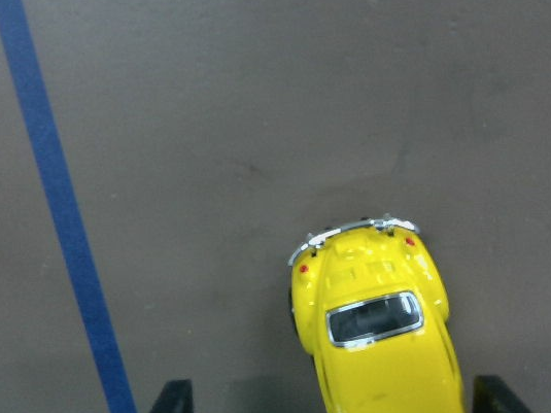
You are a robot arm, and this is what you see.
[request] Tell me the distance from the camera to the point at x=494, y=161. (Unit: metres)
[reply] Its depth is about 0.151 metres.
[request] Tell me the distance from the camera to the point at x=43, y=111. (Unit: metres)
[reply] Its depth is about 0.162 metres.
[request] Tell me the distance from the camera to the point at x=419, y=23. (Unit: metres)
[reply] Its depth is about 0.147 metres.
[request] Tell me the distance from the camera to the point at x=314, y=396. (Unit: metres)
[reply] Its depth is about 0.171 metres.
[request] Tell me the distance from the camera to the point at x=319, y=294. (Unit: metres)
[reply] Its depth is about 0.133 metres.
